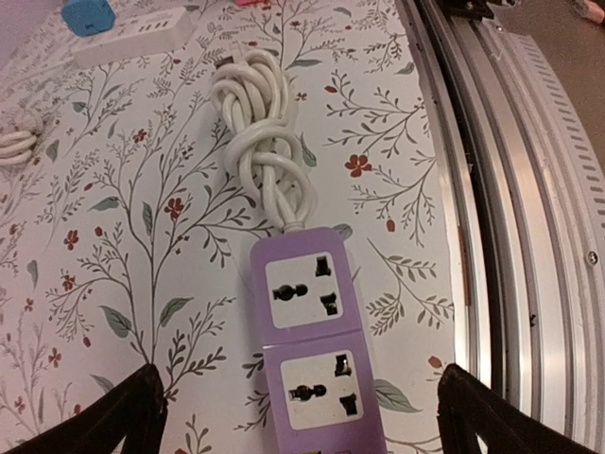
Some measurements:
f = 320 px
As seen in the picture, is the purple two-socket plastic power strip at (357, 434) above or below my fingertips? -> below
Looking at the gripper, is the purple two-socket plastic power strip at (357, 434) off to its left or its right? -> right
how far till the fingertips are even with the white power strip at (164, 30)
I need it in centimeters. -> approx. 27.5 cm
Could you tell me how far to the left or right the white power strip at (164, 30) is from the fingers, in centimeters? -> left: 14.3 cm
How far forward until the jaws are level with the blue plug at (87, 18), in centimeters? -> approx. 28.7 cm
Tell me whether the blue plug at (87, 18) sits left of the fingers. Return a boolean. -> true
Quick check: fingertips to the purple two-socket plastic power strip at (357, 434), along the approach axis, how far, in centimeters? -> approx. 0.9 cm
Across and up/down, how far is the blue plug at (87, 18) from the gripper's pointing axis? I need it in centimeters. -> left: 25.4 cm, up: 19.3 cm
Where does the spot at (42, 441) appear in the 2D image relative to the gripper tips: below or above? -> below
